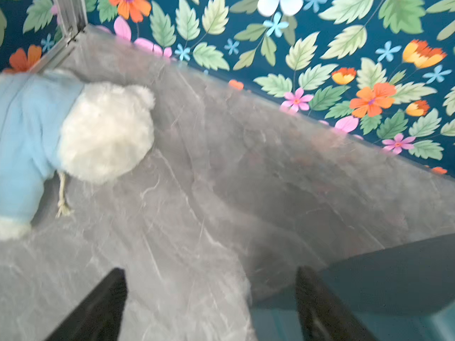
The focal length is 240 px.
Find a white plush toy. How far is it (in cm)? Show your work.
Position in the image: (18, 126)
Endpoints: (20, 74), (20, 236)
Size in the image = 236 - 74 = 162 px
Real size ≈ 16.1 cm
Distance = focal length · real size / size in the image = 240 · 16.1 / 162 = 23.9 cm
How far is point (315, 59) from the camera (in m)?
0.428
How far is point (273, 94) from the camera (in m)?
0.506
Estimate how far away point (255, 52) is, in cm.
44.5
